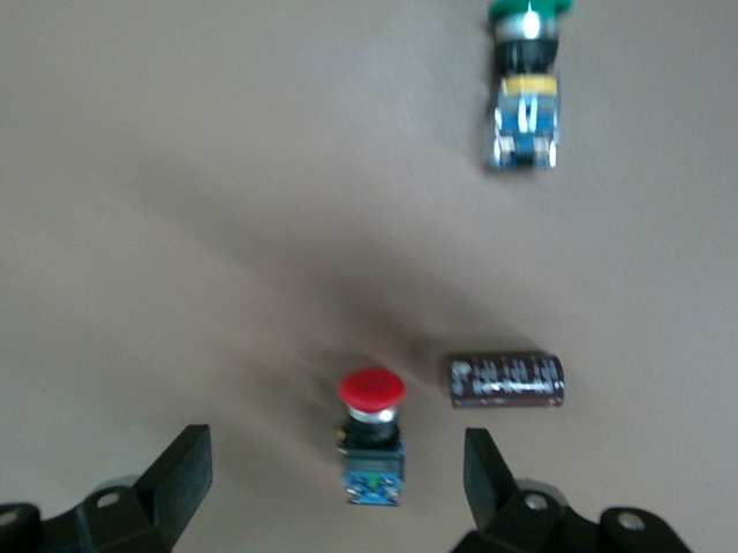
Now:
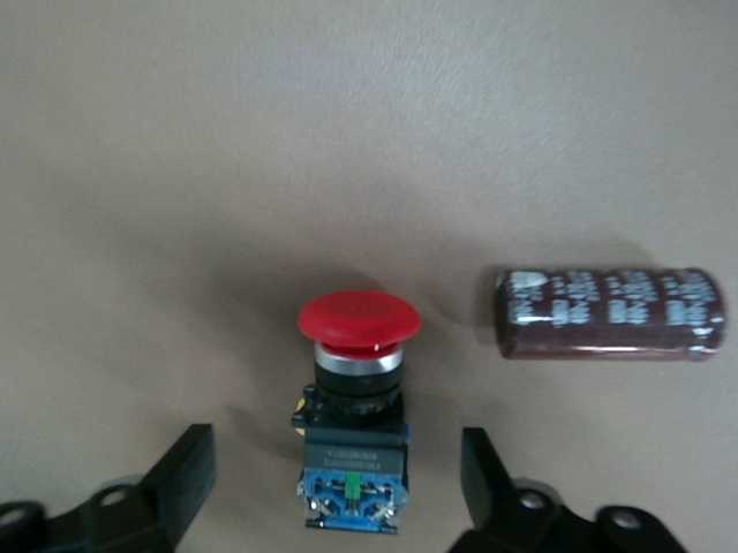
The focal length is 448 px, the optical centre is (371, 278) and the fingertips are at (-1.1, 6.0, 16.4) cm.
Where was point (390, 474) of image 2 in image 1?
[393, 473]
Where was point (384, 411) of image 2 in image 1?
[388, 439]
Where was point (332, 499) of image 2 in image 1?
[361, 487]
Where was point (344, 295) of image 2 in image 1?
[362, 374]
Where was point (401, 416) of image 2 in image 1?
[398, 441]
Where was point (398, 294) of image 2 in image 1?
[393, 369]
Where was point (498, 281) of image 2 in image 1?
[447, 364]
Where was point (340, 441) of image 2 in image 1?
[364, 456]
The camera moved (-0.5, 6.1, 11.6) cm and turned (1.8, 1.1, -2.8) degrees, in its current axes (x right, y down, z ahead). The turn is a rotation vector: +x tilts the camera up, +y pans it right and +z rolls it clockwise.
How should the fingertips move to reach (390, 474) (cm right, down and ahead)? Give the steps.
Same point in image 1: (393, 473)
Lens distortion: small, but the parallax is too slight for a reliable depth
Depth by eye ≈ 14.4 cm
Right of the camera = (x − centre x) × depth / focal length = (390 − 371) × 14.4 / 448 = 0.6 cm
Down from the camera = (y − centre y) × depth / focal length = (474 − 278) × 14.4 / 448 = 6.3 cm
From the fingertips = (right, down, depth) − fingertips = (0.6, 6.3, 14.4) − (-1.1, 6.0, 16.4) = (1.7, 0.3, -2.0) cm
Is that point where the fingertips would close? yes
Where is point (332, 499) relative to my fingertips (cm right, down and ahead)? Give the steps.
Same point in image 1: (361, 487)
Lens distortion: small
Without the rotation = (361, 487) rotated by (-1.8, -1.1, 2.8) degrees = (341, 504)
Parallax in x = 341 − 332 = 9 px, too small to triangulate
Depth by eye ≈ 15.0 cm
Right of the camera = (x − centre x) × depth / focal length = (332 − 371) × 15.0 / 448 = -1.3 cm
Down from the camera = (y − centre y) × depth / focal length = (499 − 278) × 15.0 / 448 = 7.4 cm
From the fingertips = (right, down, depth) − fingertips = (-1.3, 7.4, 15.0) − (-1.1, 6.0, 16.4) = (-0.2, 1.4, -1.4) cm
Is that point where the fingertips would close? maybe
